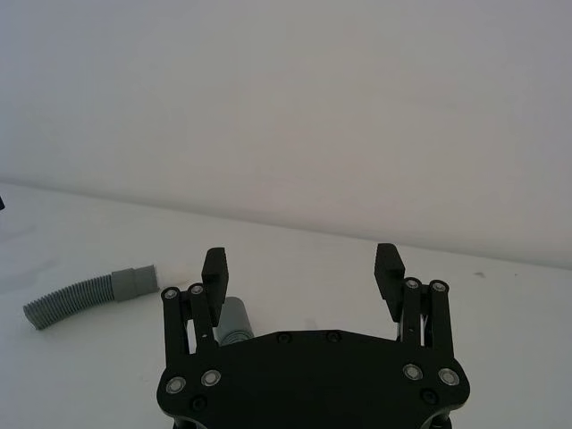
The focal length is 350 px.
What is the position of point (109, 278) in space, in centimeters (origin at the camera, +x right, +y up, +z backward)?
(-15.1, -5.4, -29.6)

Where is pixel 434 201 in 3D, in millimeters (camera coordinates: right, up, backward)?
(156, 14, -372)

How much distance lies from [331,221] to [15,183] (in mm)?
426

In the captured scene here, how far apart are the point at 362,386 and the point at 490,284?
298 millimetres

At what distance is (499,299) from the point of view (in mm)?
322

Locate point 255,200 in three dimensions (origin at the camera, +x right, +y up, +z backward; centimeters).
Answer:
(-3.9, 1.6, -42.5)

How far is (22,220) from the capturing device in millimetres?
393

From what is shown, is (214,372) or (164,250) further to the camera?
(164,250)

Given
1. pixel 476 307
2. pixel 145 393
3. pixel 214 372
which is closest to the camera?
pixel 214 372

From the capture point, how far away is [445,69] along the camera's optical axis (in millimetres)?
316

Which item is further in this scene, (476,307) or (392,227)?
(392,227)

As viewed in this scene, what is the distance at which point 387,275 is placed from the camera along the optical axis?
15.7 centimetres

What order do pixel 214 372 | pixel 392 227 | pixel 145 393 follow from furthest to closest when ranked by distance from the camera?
pixel 392 227 > pixel 145 393 > pixel 214 372

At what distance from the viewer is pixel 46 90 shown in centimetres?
42.4

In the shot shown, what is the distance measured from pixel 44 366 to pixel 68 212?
0.708 ft

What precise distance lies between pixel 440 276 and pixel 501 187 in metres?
0.109

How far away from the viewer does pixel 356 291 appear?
323 millimetres

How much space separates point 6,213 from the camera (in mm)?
403

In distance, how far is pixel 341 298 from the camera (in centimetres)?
31.5

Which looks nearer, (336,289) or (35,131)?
(336,289)

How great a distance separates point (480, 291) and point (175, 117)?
36.8cm

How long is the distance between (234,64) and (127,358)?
28.6cm

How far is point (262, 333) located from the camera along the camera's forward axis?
0.278m
